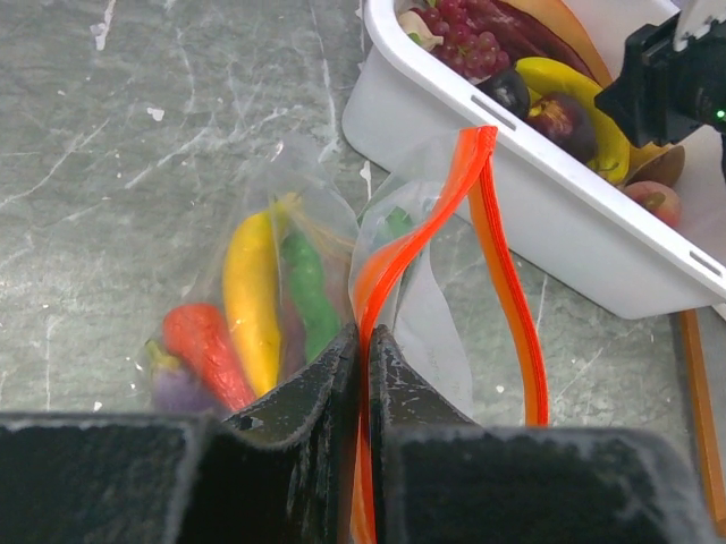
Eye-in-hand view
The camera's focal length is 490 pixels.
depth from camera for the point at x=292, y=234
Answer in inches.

12.7

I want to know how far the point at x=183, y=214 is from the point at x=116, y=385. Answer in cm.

12.9

